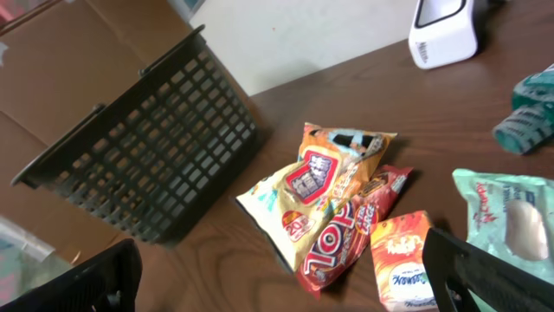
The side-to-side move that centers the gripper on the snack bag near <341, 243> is 7 cm right.
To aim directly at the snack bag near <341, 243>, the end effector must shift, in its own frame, down.
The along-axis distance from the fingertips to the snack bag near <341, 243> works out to 15 cm.
